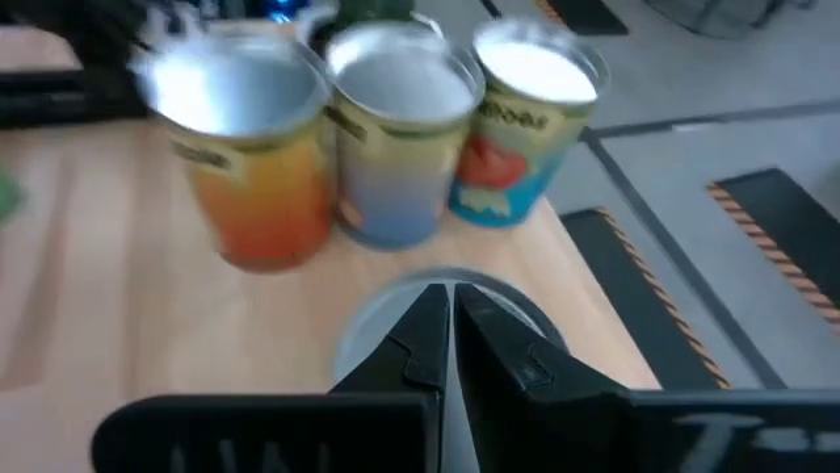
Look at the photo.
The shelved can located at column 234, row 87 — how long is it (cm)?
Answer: That's around 10.8 centimeters.
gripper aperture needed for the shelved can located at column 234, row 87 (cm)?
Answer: The shelved can located at column 234, row 87: about 6.0 centimeters.
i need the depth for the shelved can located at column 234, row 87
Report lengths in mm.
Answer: 165 millimeters from the camera.
